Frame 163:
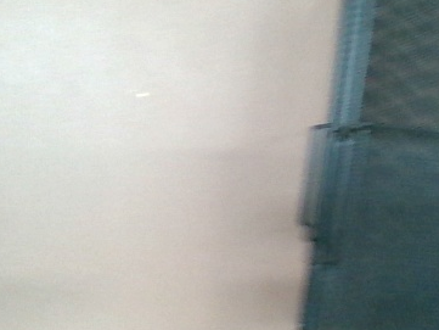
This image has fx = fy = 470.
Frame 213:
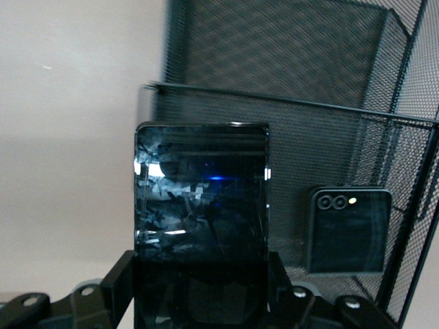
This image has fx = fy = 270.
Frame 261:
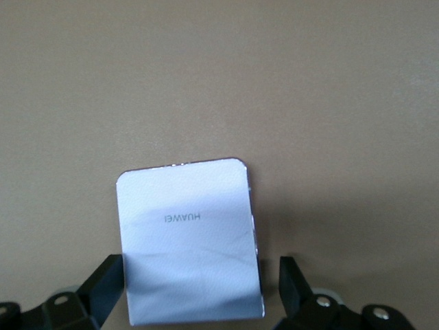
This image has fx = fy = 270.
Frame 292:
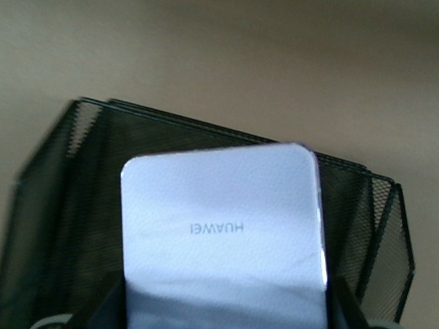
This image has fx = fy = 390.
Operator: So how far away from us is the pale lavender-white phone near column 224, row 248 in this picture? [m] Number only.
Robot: 0.140
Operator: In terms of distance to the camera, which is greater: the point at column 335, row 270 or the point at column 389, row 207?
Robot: point at column 335, row 270
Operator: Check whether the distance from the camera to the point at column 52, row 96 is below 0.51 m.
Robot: yes
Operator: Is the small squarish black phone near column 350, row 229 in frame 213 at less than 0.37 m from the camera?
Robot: yes
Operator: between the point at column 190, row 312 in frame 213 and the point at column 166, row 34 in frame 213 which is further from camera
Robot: point at column 166, row 34 in frame 213
